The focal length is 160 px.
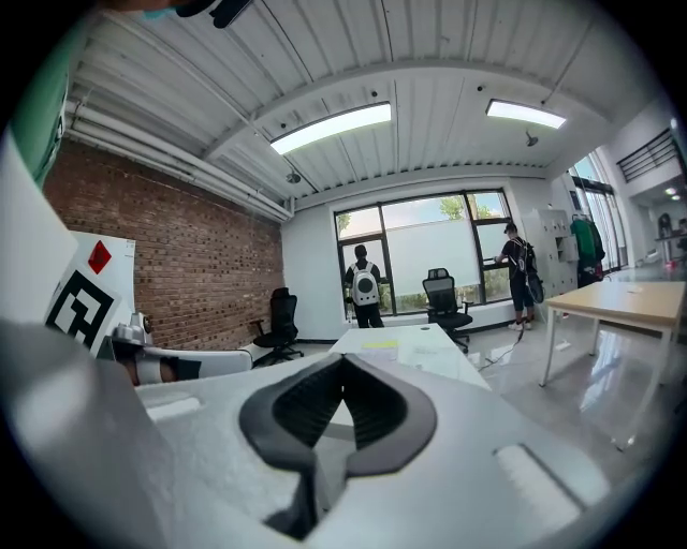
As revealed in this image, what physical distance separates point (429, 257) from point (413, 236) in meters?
0.481

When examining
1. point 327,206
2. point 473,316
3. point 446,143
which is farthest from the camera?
point 327,206

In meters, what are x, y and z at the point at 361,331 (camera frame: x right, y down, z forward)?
(0.101, 0.374, 1.009)

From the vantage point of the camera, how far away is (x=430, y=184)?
237.9 cm

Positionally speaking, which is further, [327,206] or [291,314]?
[327,206]

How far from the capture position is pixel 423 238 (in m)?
2.705

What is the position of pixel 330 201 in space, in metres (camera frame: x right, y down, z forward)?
(-0.292, -1.374, 2.871)

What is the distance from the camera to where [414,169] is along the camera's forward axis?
2.358m

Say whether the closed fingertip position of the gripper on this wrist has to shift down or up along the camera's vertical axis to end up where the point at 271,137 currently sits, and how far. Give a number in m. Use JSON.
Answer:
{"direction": "up", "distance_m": 1.647}

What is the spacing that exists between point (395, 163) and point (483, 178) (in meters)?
1.663

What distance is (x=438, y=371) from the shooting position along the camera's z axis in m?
0.424

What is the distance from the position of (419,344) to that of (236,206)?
2.810m

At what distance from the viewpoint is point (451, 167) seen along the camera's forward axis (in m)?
2.175

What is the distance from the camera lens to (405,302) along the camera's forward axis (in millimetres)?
2751

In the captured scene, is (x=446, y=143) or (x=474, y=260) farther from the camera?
(x=474, y=260)

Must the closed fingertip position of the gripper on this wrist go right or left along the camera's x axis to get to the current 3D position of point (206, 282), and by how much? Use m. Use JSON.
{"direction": "left", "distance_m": 1.660}

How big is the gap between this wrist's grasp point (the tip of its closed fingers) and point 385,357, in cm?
56.8

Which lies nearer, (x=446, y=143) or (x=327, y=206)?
(x=446, y=143)

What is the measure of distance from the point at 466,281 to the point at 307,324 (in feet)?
9.889

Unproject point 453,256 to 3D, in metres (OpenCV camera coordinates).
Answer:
(1.901, -0.307, 2.536)

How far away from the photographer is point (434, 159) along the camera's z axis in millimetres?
2063

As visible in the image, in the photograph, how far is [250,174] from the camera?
1.995 m

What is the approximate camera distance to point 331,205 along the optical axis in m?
2.884

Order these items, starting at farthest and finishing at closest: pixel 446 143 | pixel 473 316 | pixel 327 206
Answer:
pixel 327 206 > pixel 473 316 > pixel 446 143

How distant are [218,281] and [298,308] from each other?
1.572 m

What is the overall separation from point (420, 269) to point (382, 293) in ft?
2.596

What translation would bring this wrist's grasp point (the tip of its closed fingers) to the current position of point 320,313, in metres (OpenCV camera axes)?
(-0.462, 0.684, 2.834)
